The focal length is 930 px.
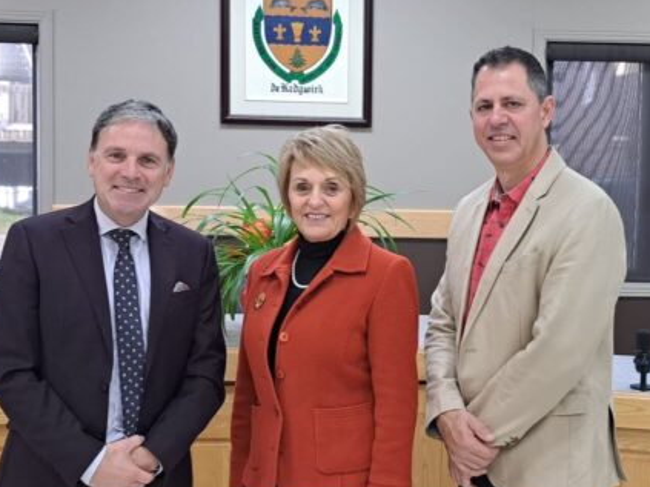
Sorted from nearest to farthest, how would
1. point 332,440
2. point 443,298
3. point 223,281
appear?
point 332,440 < point 443,298 < point 223,281

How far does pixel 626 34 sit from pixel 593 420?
11.0 feet

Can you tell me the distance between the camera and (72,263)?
1.78m

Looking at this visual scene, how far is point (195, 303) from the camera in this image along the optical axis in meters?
1.88

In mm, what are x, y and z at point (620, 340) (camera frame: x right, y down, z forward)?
(1520, 498, 4688)

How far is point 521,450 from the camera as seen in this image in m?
1.78

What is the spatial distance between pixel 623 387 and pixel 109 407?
1.47m

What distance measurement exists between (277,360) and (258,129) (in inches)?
120

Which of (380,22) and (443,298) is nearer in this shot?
(443,298)

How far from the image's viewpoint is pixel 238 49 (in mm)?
4639

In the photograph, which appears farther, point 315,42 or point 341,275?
point 315,42

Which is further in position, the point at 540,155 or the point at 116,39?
the point at 116,39

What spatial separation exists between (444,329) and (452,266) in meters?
0.14

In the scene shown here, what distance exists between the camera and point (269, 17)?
15.2 feet

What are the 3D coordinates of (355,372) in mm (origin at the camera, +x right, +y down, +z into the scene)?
(59, 241, 1731)

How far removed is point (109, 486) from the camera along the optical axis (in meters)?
1.74

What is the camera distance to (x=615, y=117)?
4830 millimetres

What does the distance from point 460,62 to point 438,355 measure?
9.74 feet

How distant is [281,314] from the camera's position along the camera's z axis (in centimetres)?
178

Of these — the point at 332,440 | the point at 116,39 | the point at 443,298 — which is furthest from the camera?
the point at 116,39

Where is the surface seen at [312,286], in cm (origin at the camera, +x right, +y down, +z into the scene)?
(-2, 8, 173)

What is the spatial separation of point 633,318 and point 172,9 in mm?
2838

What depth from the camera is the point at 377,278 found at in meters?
1.74
